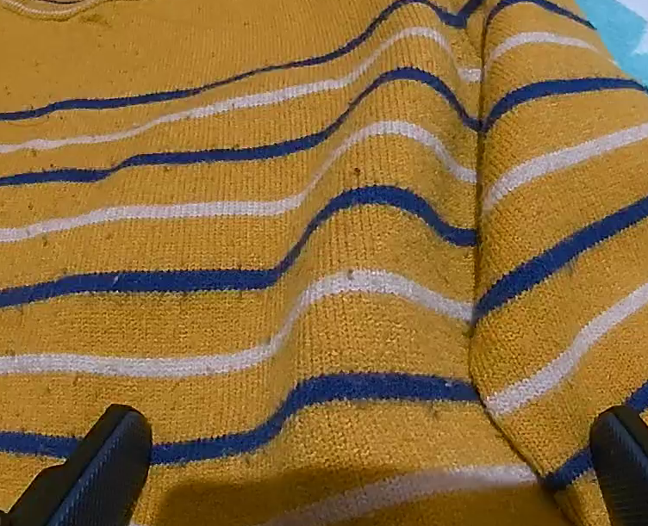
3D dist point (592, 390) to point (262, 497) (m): 0.072
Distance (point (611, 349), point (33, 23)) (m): 0.259
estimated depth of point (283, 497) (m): 0.096
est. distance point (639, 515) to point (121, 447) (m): 0.097
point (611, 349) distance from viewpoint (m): 0.104
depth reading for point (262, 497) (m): 0.098
